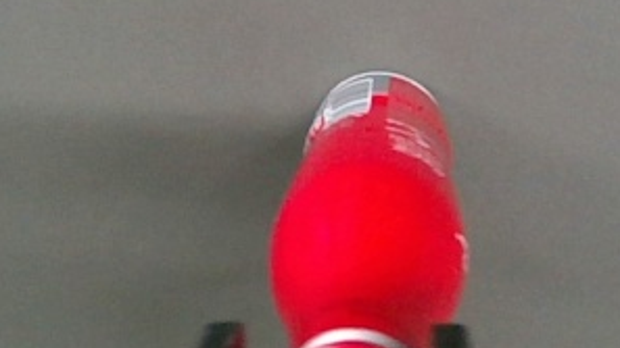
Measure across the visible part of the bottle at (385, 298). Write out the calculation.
Actual span ≈ 3.8 cm
Edge pixels: (275, 292), (456, 302)
Span in the image = √((456 − 275)² + (302 − 292)²) = 181 px
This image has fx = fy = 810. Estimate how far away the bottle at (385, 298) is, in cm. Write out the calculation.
Distance = focal length × actual span / span in the image = 810 × 3.8 / 181 = 17.0 cm
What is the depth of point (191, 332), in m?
0.333
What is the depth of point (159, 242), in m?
0.323
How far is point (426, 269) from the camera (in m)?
0.166
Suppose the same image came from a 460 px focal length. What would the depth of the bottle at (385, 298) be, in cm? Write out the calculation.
Distance = focal length × actual span / span in the image = 460 × 3.8 / 181 = 9.7 cm
